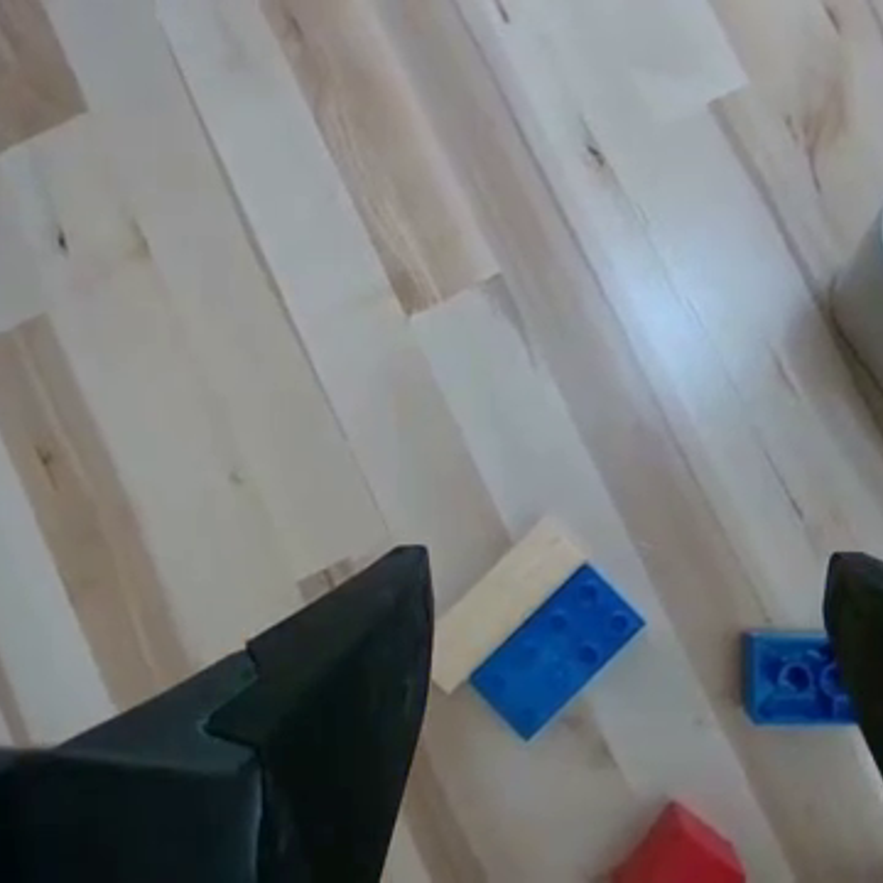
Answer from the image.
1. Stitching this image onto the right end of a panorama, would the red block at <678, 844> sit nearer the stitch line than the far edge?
No.
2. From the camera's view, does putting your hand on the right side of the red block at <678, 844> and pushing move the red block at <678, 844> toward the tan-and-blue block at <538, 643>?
Yes.
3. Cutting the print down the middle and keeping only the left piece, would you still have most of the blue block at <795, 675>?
No.
